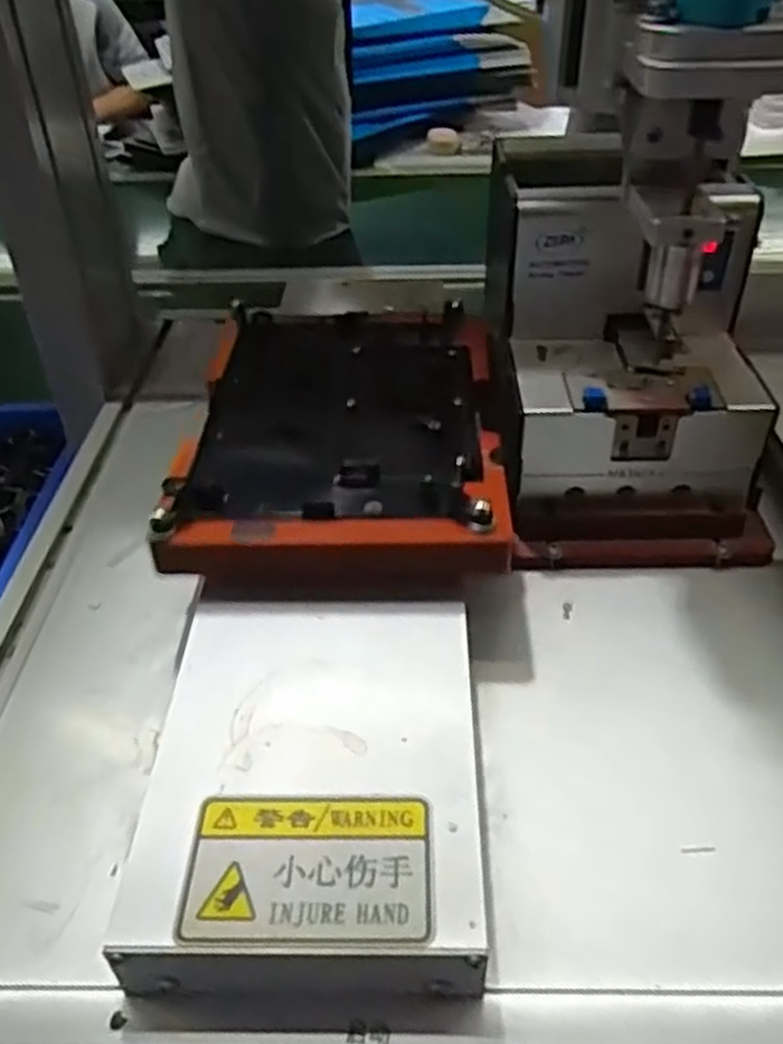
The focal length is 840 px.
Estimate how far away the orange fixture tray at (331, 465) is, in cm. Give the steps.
Edges: (149, 523), (513, 523)
Physical size ~ 19.0 cm
Size in the image = 513 - 149 = 364 px
Depth = focal length * physical size / size in the image = 840 * 19.0 / 364 = 43.8 cm
